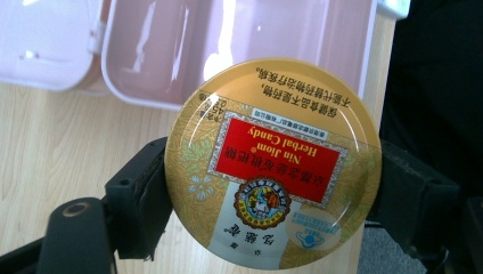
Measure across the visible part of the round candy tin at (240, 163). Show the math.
Real span ~ 6.7 cm
Opposite edges: (165, 163), (379, 163)
Span in the image = 379 - 165 = 214 px
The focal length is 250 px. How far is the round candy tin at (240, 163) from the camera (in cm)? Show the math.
Distance from the camera = focal length * real span / span in the image = 250 * 6.7 / 214 = 7.8 cm
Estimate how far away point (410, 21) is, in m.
0.291
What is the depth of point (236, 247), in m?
0.081
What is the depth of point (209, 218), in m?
0.080
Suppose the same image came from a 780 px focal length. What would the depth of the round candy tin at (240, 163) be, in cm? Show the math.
Distance from the camera = focal length * real span / span in the image = 780 * 6.7 / 214 = 24.4 cm
